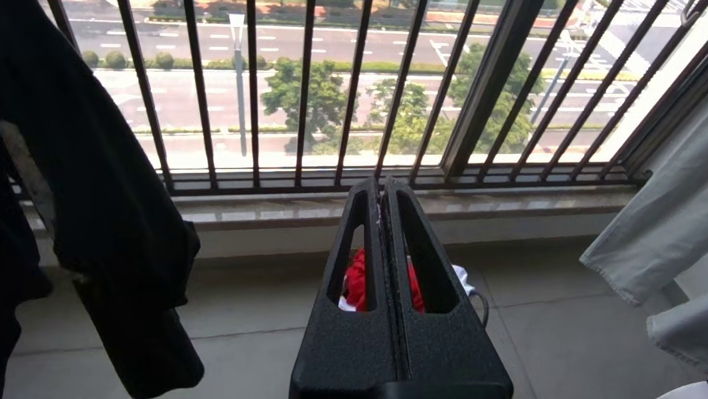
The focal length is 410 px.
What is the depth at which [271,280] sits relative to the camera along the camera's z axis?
1.45 meters

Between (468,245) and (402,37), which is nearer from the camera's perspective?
(402,37)

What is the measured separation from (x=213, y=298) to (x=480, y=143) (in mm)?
1103

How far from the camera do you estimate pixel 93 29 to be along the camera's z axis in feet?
3.13

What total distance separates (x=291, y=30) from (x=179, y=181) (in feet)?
1.95

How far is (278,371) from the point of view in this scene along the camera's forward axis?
1.27 meters

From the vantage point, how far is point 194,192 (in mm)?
1285

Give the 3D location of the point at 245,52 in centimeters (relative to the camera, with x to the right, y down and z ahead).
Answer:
(-29.4, -39.8, 109.4)

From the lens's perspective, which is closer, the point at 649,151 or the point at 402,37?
the point at 402,37

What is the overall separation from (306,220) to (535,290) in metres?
0.96

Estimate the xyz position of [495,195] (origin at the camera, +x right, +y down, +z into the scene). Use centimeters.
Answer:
(53.3, -1.6, 154.1)

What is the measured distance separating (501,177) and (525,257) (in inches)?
14.76

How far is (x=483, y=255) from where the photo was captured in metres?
1.65

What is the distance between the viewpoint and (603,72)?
1417mm

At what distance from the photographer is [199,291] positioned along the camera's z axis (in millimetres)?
1387

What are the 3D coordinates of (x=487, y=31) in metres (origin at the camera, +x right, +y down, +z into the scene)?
(0.398, -0.503, 1.226)

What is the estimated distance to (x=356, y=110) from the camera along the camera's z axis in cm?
133.0

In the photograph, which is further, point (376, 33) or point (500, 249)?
point (500, 249)

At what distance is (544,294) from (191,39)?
1.50 m

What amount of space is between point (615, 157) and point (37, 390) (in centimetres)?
211.1

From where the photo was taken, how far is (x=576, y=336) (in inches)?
58.64
